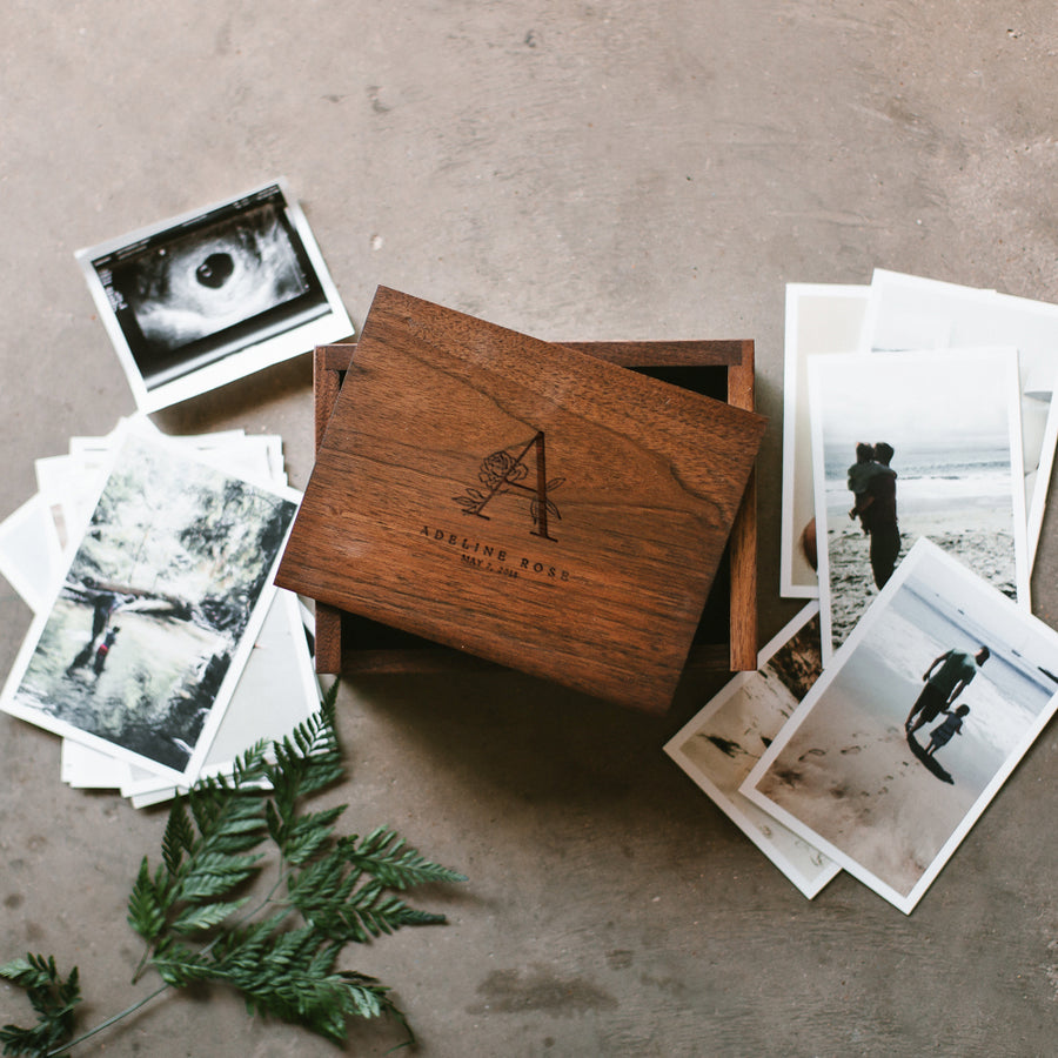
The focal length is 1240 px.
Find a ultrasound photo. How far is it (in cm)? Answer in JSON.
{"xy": [214, 295], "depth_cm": 62.7}
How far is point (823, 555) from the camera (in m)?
0.610
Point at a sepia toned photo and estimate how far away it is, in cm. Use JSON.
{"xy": [748, 741], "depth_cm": 61.3}
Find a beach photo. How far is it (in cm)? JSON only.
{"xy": [915, 471], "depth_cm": 61.0}
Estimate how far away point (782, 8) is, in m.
0.636
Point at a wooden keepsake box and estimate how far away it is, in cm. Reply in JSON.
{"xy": [520, 500], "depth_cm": 52.0}
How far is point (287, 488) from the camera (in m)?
0.621
